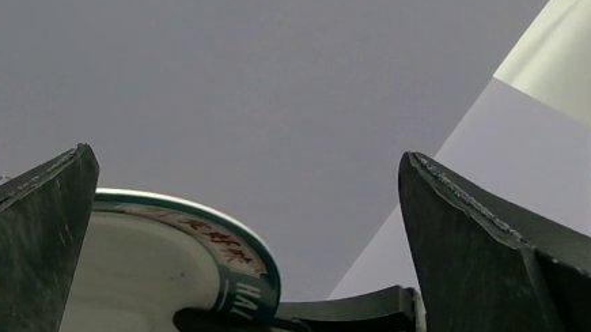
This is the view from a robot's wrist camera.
Input: Measured only along the gripper's pointing direction, how far away from the fingertips is the plate at (162,256) in meters? No need to be exact. Number only.
Output: 0.02
Input: The gripper needs to line up with the plate at (162,256); what side-to-side move does that take in meters? No need to be exact.
Output: left: 0.04
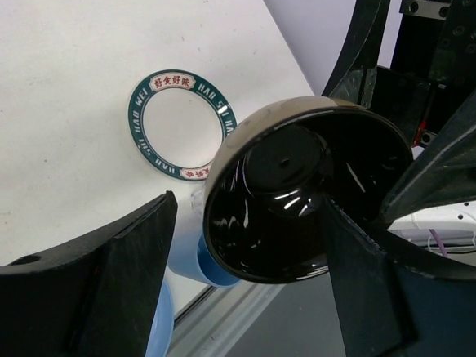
Input: Measured only along the gripper's pointing direction, how far away from the fingertips is the blue plate at (160,336) in meters? No need to be exact. Number only.
Output: 0.01
Input: The gripper needs to line up with the blue plate at (160,336); what side-to-side move does that take in meters? No need to be exact.
Output: left: 0.13
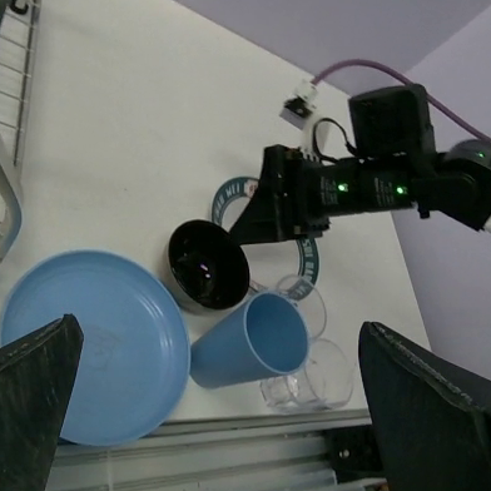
Input: Measured only along the gripper's pointing direction, how far away from the fingertips is the blue plate at (134,357) in meters? No need to be exact. Number only.
Output: 0.18
Input: The gripper needs to line up with the blue plate at (134,357); what side-to-side move does that take in meters? No need to be exact.
Output: left: 0.11
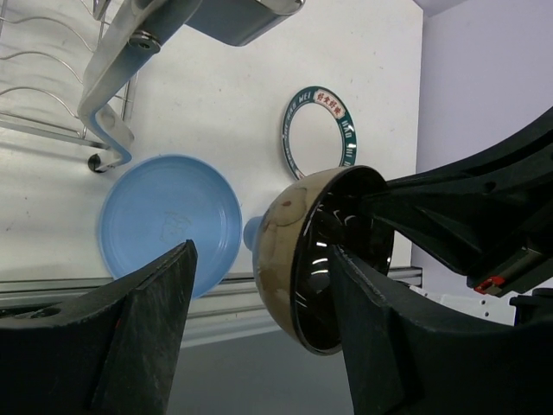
Input: Measured only along the gripper's pointing direction, how far away from the fingertips is the blue plate at (171,199) in meters? No need to be exact. Number only.
Output: 0.23
Input: The gripper needs to line up with the dish rack at (50,38); what side-to-side move does that take in meters? No need to be exact.
Output: left: 0.25
